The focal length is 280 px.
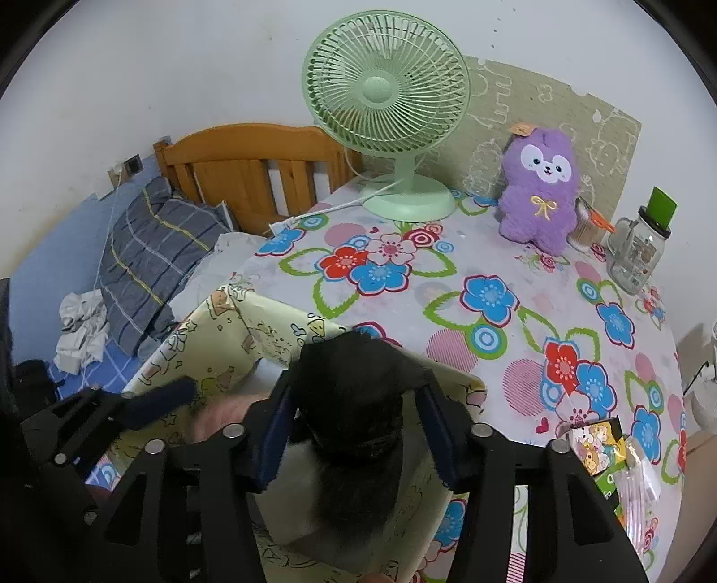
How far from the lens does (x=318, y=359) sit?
3.89 inches

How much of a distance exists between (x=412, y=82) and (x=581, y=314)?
1.169 ft

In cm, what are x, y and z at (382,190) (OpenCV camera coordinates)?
(4.4, -19.2, 42.6)

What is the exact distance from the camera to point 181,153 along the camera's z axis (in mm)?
769

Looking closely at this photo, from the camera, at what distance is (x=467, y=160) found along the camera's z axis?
17.84 inches

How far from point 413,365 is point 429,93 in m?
0.304

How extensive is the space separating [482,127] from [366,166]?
0.273 m

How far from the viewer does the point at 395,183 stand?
0.411 meters

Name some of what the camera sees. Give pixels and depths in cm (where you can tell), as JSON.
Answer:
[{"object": "glass mug jar", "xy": [636, 251]}, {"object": "purple plush toy", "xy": [537, 188], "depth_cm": 32.1}, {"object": "green fan", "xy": [385, 103], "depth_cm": 25.6}, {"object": "striped pillow", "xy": [152, 251], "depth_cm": 68.7}]

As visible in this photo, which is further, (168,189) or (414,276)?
(168,189)

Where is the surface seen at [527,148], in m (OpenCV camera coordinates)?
(0.272, -0.251, 0.322)

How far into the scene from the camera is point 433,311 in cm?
29.5

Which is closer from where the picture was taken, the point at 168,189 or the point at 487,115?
the point at 487,115

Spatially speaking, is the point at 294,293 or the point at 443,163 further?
the point at 443,163

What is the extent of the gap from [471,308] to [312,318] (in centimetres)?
20.2

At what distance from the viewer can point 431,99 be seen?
24.4cm

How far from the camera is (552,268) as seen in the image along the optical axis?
337 millimetres

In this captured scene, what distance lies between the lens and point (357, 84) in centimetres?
24.6
